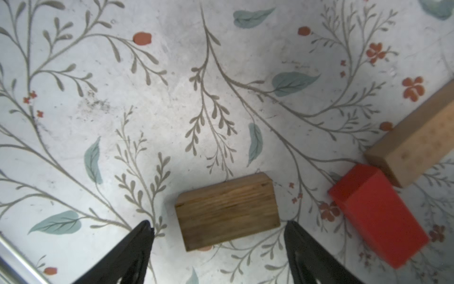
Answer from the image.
what's the forward distance to the red block @ [364, 195] from the fingertips along the tool axis
In inches, please.
~0.4 inches.
How far is the red block @ [364, 195] displaced sideways from the gripper fingers? In inches, please.
Right 3.5 inches.
